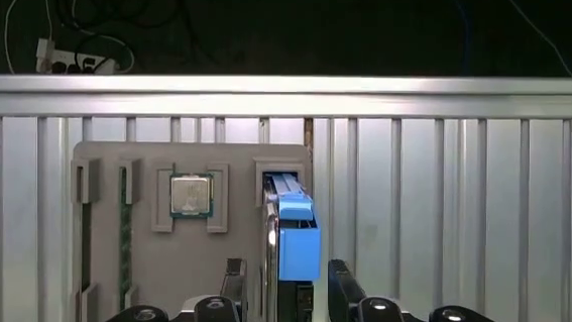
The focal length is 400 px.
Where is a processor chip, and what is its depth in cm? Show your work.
Pixel: (191, 191)
Opposite edges: (170, 195), (211, 195)
Apparent size = 211 - 170 = 41 px
Physical size ≈ 3.4 cm
Depth = focal length · physical size / apparent size = 400 · 3.4 / 41 = 33.2 cm
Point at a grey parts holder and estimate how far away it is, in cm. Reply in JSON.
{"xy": [139, 252], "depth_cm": 34.9}
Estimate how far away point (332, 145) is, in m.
0.361
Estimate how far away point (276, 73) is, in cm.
119.1
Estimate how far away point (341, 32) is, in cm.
119.6
